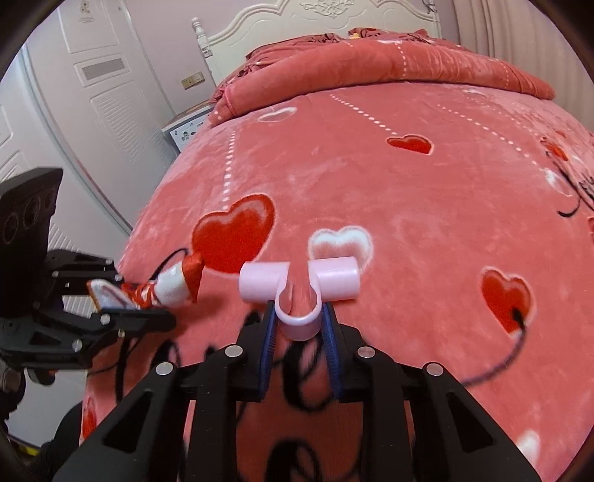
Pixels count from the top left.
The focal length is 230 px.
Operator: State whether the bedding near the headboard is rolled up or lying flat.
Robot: The bedding near the headboard is rolled up.
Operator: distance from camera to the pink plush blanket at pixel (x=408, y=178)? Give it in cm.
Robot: The camera sees the pink plush blanket at pixel (x=408, y=178) at a depth of 19.2 cm.
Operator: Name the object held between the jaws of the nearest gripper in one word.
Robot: Clip
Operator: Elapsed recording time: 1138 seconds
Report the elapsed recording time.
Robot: The elapsed recording time is 1138 seconds.
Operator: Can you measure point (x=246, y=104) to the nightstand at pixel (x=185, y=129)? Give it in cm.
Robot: The direct distance between point (x=246, y=104) and the nightstand at pixel (x=185, y=129) works out to 102.9 cm.
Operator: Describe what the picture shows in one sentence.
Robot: A black gripper holds a light pink plastic clip over a bed covered with a pink heart-patterned blanket, with another gripper holding a red and white item at the left.
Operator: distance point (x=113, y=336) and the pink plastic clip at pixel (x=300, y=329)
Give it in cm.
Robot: Straight-line distance, point (x=113, y=336) to the pink plastic clip at pixel (x=300, y=329): 11.6 cm.
